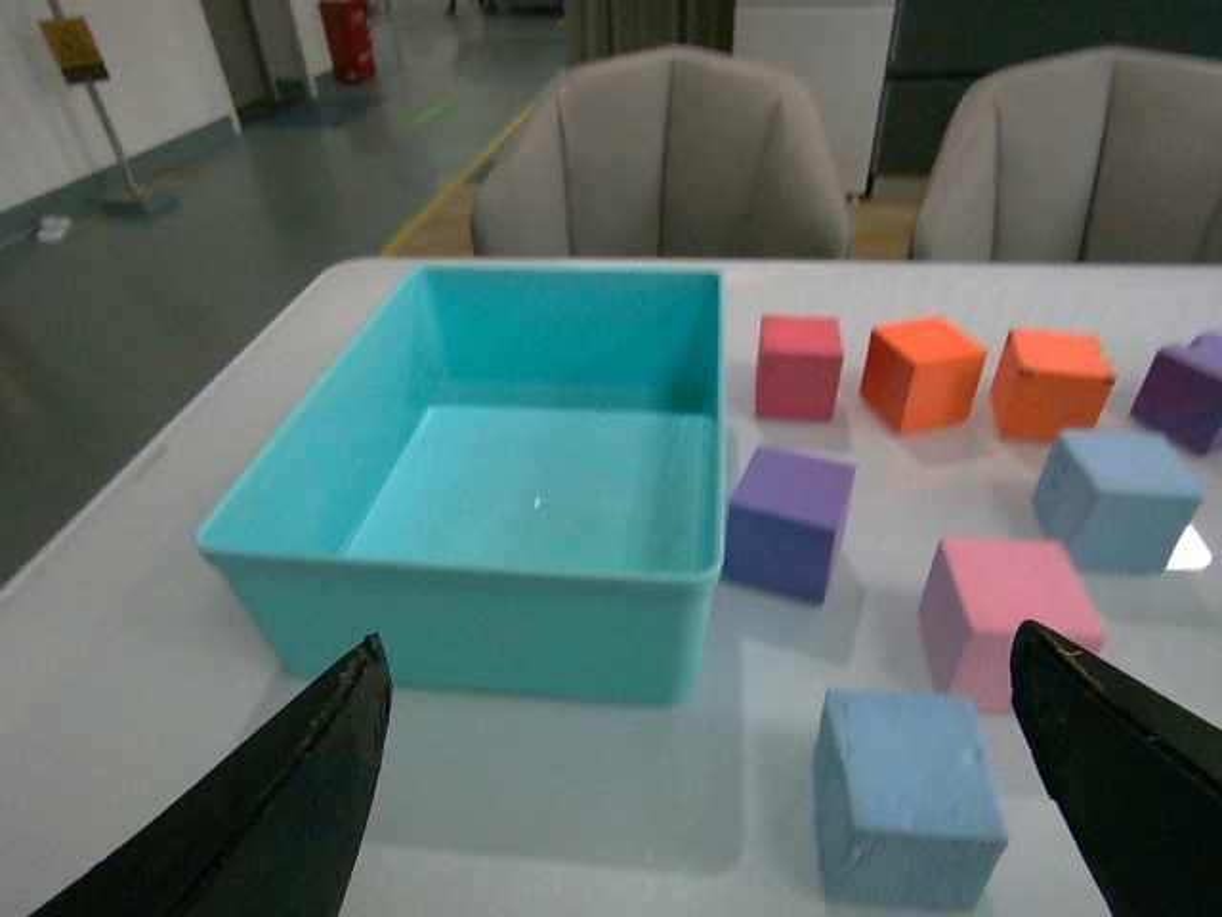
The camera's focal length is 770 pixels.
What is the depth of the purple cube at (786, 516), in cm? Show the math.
Actual span ≈ 7.9 cm
Endpoints: (768, 588), (802, 455)
Span in the image = sqrt((802 - 768)^2 + (588 - 455)^2) = 137 px
Distance = focal length * actual span / span in the image = 770 * 7.9 / 137 = 44.4 cm
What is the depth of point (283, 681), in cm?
40.8
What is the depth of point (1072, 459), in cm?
44.3
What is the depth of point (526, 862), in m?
0.328
